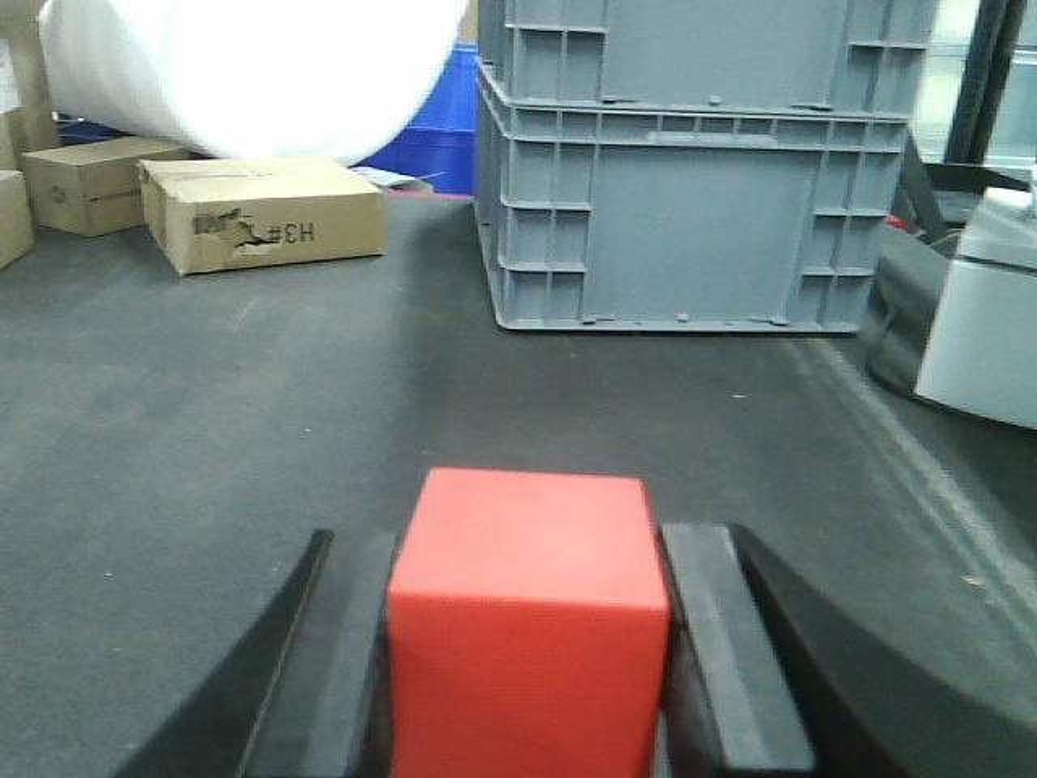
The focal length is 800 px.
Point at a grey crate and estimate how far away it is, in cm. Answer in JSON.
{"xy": [692, 55], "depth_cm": 72.9}
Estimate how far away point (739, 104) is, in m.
0.750
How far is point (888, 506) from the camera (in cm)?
57.6
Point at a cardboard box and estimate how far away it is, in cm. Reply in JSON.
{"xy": [221, 214], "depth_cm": 93.5}
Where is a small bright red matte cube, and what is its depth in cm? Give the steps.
Pixel: (530, 607)
Opposite edges: (389, 623), (668, 623)
Size in the image = 668 - 389 = 279 px
True size: about 3.2 cm
Depth = focal length * true size / size in the image = 800 * 3.2 / 279 = 9.2 cm
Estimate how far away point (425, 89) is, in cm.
140.6
